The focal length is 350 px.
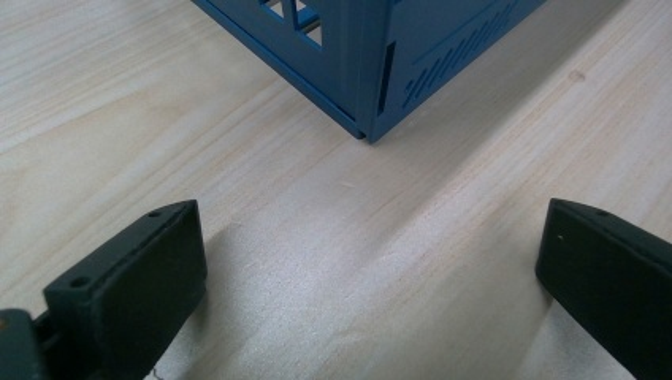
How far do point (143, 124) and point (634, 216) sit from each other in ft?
0.55

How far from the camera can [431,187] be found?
0.366 feet

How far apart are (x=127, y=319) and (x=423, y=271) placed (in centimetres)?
7.3

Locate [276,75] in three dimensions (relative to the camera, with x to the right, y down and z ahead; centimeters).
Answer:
(-2.3, -4.5, 13.3)

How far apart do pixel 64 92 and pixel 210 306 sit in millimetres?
103

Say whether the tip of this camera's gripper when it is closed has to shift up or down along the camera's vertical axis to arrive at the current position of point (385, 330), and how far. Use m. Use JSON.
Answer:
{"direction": "down", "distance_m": 0.030}

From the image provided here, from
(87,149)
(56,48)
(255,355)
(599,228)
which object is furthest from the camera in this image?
(56,48)

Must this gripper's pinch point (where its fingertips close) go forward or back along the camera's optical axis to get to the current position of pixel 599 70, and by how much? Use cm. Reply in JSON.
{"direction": "forward", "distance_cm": 2.1}

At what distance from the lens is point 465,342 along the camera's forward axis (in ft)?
0.30

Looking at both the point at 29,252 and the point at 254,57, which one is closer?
the point at 29,252

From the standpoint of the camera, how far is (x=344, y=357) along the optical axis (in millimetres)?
89

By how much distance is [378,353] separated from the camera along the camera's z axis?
8.9 cm

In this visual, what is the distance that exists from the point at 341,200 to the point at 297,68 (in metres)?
0.05

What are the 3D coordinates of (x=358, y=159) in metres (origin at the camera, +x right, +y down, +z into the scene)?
(0.008, -0.011, 0.116)

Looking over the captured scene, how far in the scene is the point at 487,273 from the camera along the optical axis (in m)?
0.10

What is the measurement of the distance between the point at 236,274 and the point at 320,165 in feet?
0.14

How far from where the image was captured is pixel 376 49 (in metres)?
0.08

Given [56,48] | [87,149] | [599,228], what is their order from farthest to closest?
[56,48] > [87,149] > [599,228]

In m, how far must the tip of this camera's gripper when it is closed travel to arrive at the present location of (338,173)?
0.02

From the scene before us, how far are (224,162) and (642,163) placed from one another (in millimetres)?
142

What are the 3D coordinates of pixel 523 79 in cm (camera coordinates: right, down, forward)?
(7.3, -4.3, 13.2)

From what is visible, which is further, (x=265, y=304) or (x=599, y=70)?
(x=599, y=70)

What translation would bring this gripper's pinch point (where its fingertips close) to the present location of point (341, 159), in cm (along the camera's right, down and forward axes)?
(-0.8, -1.8, 0.3)

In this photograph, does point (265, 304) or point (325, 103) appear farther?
point (325, 103)

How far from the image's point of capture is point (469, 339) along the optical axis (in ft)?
0.30

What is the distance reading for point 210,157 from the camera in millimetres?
117

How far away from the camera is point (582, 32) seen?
144 mm
